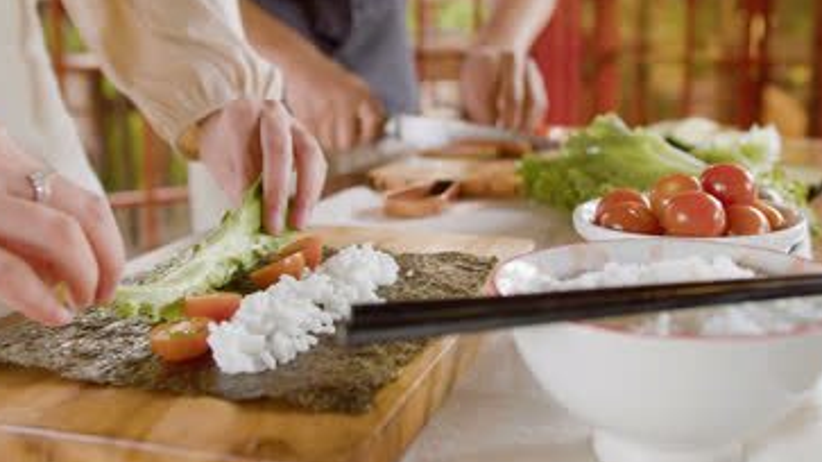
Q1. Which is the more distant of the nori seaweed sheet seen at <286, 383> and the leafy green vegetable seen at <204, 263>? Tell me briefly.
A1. I'd go with the leafy green vegetable.

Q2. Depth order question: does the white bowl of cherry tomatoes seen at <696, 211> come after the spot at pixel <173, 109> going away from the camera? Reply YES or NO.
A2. NO.

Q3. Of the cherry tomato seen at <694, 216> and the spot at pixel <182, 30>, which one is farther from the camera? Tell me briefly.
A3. The spot at pixel <182, 30> is the more distant one.

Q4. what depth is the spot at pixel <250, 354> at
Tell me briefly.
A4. It's 43.5 cm away.

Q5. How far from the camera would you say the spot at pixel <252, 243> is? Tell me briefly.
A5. It's about 55.3 cm away.

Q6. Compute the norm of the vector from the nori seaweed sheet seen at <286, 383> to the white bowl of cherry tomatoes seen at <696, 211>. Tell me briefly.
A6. My estimate is 23.0 cm.

